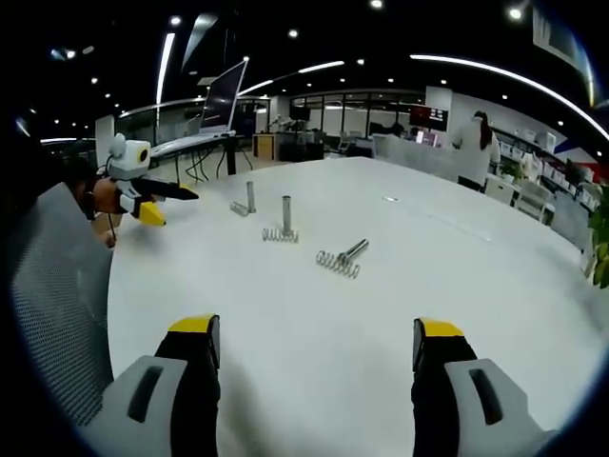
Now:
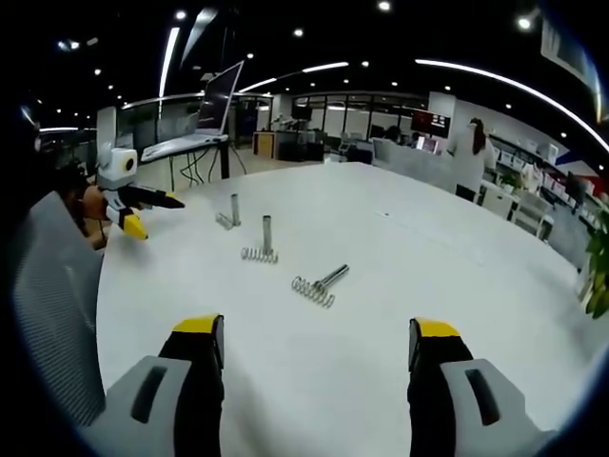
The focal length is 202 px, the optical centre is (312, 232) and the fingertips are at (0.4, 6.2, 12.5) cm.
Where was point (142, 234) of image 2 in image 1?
[159, 220]
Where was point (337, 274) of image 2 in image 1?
[359, 246]
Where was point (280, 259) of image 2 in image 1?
[300, 238]
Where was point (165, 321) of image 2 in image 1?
[176, 311]
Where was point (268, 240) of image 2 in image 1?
[288, 221]
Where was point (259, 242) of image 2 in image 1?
[278, 224]
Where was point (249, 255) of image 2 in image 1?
[270, 236]
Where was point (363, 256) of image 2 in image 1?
[377, 236]
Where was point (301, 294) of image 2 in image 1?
[325, 267]
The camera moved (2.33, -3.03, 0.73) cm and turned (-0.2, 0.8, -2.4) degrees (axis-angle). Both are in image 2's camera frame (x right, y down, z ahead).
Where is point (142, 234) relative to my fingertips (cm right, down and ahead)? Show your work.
In image 1: (159, 220)
Lens distortion: too large to triangulate
Depth by eye ≈ 20.4 cm
Right of the camera ≈ -23.6 cm
Down from the camera ≈ 0.3 cm
From the fingertips = (right, down, depth) - fingertips = (-23.6, 0.3, 20.4) - (0.4, 6.2, 12.5) = (-24.0, -5.9, 7.9) cm
Between the fingers? no
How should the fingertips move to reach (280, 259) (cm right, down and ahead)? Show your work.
In image 1: (300, 238)
Lens distortion: small
With the camera's turn undone = (300, 238) rotated by (0.2, -0.8, 2.4) degrees = (297, 237)
Shift in y = 237 - 259 = -22 px
Pixels from centre = 237 - 232 = 5 px
Depth = (focal length * move down - pixels from centre * move ahead) / shift = (202 * (-3.03) - 5 * 0.73) / (-22) = (-612.06 - 3.65) / (-22) = -615.71 / (-22) = 28.0 cm
Right of the camera ≈ -4.6 cm
Down from the camera ≈ 3.8 cm
From the fingertips = (right, down, depth) - fingertips = (-4.6, 3.8, 28.0) - (0.4, 6.2, 12.5) = (-5.0, -2.4, 15.5) cm
Between the fingers? no
